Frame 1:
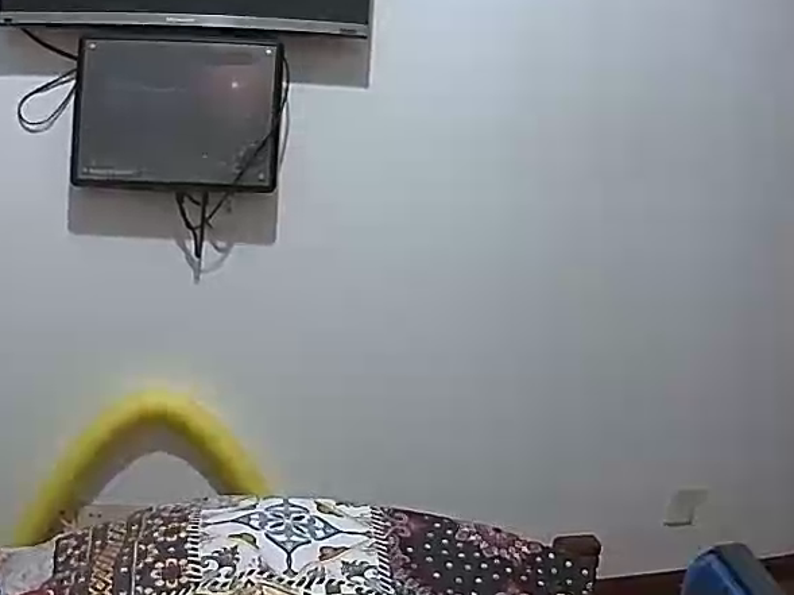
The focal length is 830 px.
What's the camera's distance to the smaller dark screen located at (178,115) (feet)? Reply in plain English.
4.9ft from the camera.
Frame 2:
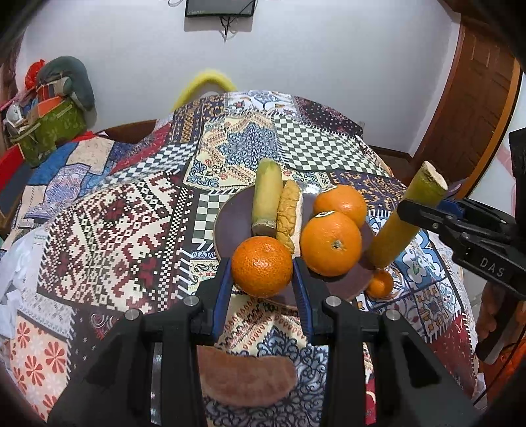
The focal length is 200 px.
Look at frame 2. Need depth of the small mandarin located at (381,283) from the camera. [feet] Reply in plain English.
The depth is 0.6ft.
